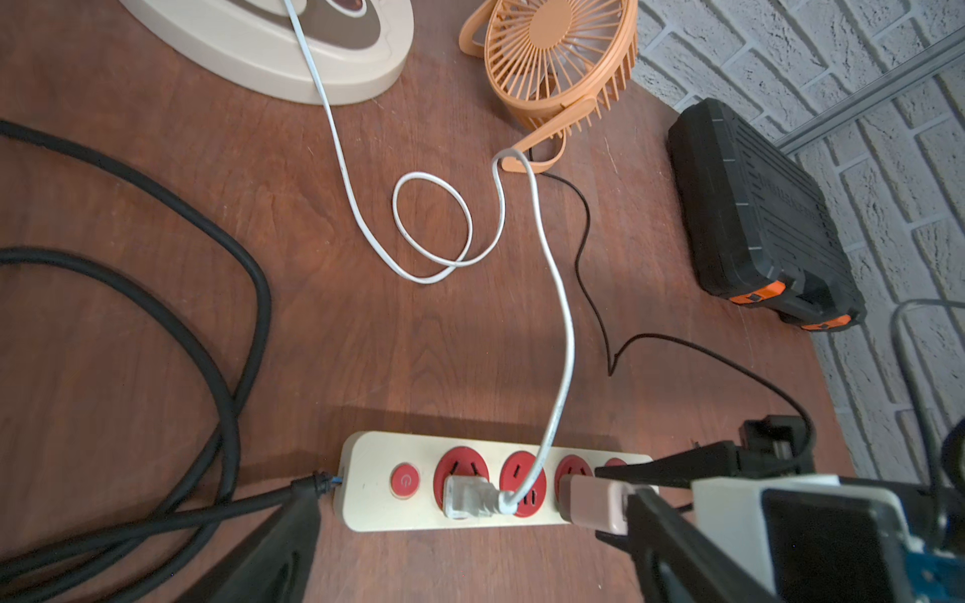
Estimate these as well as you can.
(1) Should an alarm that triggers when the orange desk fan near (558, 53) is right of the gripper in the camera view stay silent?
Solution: No.
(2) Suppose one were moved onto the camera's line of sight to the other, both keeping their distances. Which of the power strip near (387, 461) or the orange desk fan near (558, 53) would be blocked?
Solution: The orange desk fan.
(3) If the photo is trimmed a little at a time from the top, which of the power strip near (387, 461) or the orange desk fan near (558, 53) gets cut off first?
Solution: The orange desk fan.
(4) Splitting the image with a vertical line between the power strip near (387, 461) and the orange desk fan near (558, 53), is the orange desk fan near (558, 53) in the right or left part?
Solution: Right.
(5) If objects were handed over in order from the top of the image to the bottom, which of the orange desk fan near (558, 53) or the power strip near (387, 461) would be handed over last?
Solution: The power strip.
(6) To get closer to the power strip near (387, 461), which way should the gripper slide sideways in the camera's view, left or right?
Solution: Left.
